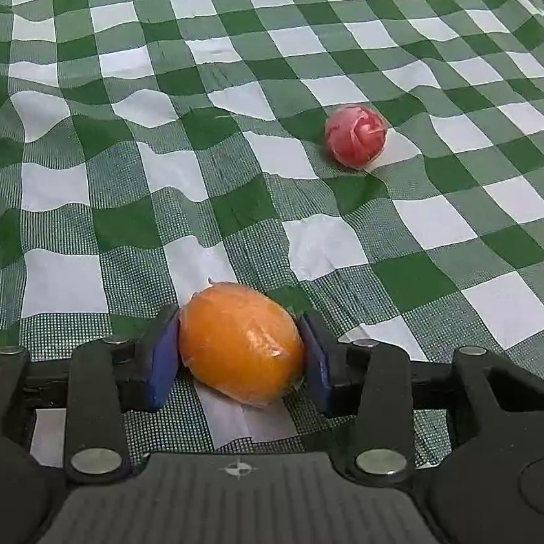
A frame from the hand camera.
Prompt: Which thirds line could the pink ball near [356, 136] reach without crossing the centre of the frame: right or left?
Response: right

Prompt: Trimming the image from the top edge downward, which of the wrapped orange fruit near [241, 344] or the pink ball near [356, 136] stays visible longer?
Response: the wrapped orange fruit

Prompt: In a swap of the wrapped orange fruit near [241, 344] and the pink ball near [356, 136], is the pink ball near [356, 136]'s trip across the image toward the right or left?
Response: left

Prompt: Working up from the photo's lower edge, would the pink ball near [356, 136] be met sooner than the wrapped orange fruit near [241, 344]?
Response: no

